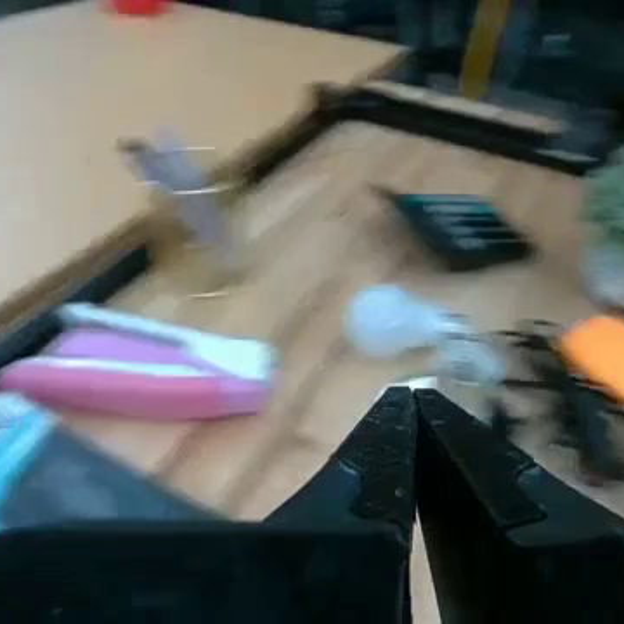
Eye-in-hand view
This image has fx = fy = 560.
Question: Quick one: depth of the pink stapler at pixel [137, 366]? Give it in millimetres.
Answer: The pink stapler at pixel [137, 366] lies at roughly 369mm from the camera.

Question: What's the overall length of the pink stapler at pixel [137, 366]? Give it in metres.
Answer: The estimated length of the pink stapler at pixel [137, 366] is 0.156m.

